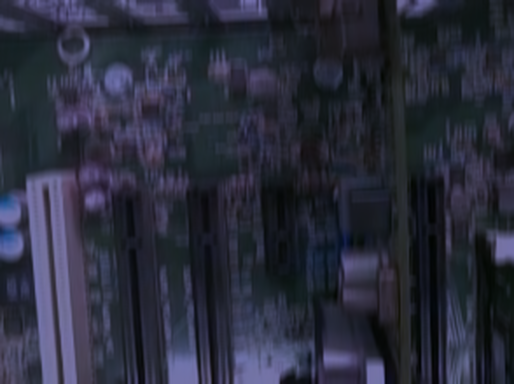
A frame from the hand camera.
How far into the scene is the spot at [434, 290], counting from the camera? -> 19.0 centimeters.
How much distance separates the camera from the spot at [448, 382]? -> 19.8 centimeters.
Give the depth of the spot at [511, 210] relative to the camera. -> 18.8 centimeters.
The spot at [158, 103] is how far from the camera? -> 19.3 centimeters.
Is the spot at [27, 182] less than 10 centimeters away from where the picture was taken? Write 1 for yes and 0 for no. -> 0
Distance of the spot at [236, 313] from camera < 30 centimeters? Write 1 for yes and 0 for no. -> 1
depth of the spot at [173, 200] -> 19.7 centimeters.
